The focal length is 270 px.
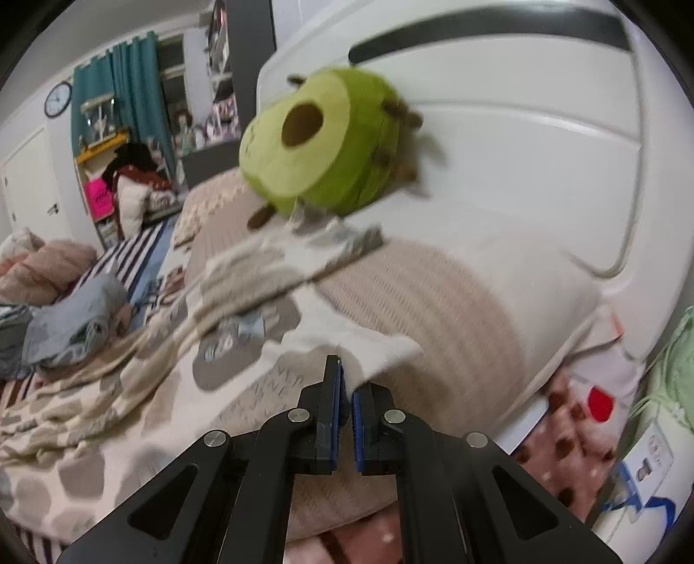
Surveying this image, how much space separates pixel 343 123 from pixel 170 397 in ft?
1.260

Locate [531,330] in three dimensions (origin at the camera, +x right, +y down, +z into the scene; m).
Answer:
(0.130, 0.024, 0.147)

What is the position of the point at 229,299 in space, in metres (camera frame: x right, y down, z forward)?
(-0.104, 0.004, 0.233)

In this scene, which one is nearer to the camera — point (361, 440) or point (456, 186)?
point (361, 440)

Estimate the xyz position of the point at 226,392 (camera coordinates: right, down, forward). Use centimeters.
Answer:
(-7.4, 6.3, 15.3)

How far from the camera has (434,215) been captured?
27.0 cm

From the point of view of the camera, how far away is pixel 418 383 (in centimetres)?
13.6

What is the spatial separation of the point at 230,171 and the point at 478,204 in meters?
1.176

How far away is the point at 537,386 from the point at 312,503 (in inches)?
6.80

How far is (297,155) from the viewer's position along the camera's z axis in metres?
0.357

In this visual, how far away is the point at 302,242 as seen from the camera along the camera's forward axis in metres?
0.315

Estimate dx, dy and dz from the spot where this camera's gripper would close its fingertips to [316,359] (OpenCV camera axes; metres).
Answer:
(-0.015, 0.000, 0.018)

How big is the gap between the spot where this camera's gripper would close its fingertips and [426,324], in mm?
60

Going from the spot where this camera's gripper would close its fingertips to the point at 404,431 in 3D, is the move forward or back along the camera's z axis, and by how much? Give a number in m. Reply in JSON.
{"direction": "back", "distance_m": 0.058}

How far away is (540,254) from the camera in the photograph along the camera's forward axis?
0.178 metres

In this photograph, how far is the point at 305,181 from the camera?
357 millimetres

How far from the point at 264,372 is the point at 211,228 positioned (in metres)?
0.422

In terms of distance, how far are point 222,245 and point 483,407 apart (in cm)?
40.9

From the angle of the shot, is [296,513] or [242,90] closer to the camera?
[296,513]

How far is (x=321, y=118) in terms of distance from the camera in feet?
1.100

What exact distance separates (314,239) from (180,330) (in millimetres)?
185

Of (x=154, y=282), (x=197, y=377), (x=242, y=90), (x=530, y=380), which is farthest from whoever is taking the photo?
(x=242, y=90)

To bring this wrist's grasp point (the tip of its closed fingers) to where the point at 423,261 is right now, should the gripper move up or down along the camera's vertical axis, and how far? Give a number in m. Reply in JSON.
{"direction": "up", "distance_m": 0.062}

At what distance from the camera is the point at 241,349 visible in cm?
17.8

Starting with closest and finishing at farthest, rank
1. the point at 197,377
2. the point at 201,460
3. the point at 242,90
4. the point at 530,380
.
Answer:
1. the point at 201,460
2. the point at 530,380
3. the point at 197,377
4. the point at 242,90

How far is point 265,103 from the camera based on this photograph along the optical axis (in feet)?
3.040
